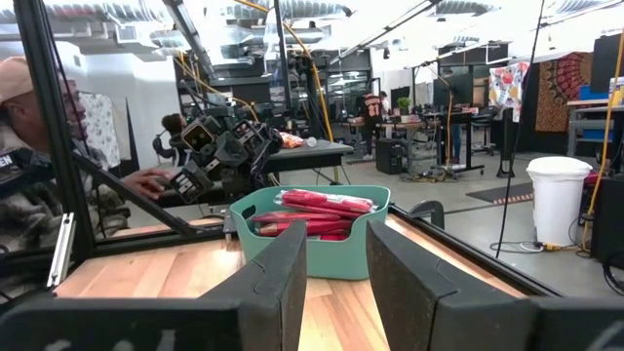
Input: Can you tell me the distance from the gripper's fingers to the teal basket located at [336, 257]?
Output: approx. 400 millimeters
